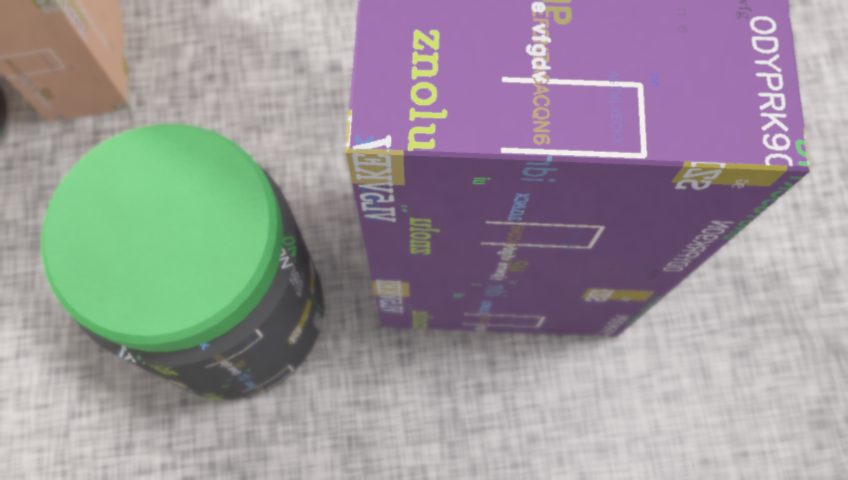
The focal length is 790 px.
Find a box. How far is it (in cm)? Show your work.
Position in the image: (563, 153)
Endpoints: (349, 168), (809, 168)
Apparent span = 809 - 349 = 460 px
Physical span ≈ 9.7 cm
Depth = focal length * physical span / apparent span = 790 * 9.7 / 460 = 16.7 cm
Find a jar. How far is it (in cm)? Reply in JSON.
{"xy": [184, 261], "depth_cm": 22.3}
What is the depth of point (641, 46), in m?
0.17
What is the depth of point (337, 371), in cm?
31.7
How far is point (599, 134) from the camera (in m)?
0.17
